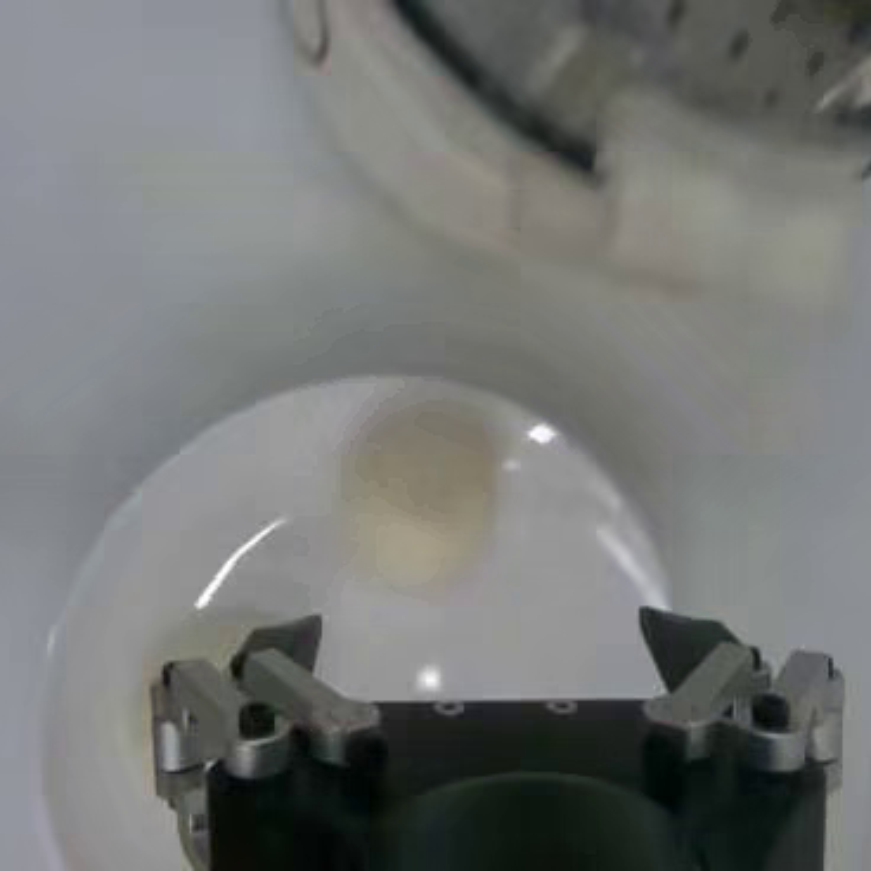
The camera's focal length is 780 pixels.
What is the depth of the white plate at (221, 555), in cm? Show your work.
Physical span ~ 28.0 cm
Edge pixels: (45, 698), (617, 489)
Span in the image = sqrt((617 - 45)**2 + (698 - 489)**2) = 609 px
Depth = focal length * physical span / span in the image = 780 * 28.0 / 609 = 35.9 cm
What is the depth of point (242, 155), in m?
0.368
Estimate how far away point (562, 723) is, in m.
0.158
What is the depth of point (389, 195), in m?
0.389
